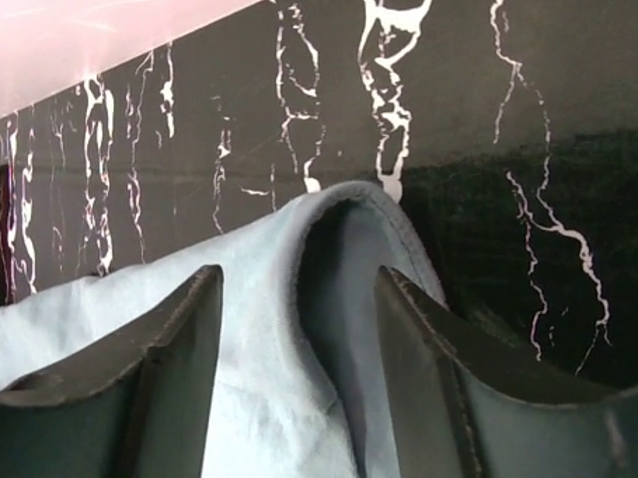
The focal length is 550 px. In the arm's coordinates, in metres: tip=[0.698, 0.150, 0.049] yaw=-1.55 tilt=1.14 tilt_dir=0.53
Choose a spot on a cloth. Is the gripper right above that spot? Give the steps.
Cloth: at (300, 464)
Where the gripper would land: (351, 274)
Error right in the image ~ -0.013 m
Error up in the image ~ -0.057 m
Image right, in the arm's axes = (cos(yaw), sin(yaw)) = (cos(-1.55), sin(-1.55)) = (0.021, -1.000)
Image up, in the arm's axes = (-sin(yaw), cos(yaw)) = (1.000, 0.021)
Move = error right * image right + error up * image up = -0.013 * (0.021, -1.000) + (-0.057) * (1.000, 0.021) = (-0.057, 0.012) m
Goal = tip + move = (0.698, 0.150) + (-0.057, 0.012) = (0.641, 0.162) m
Distance to move = sqrt((-0.057)**2 + 0.012**2) = 0.058 m
Lined up (within 0.02 m)? 0.058 >= 0.02, so no
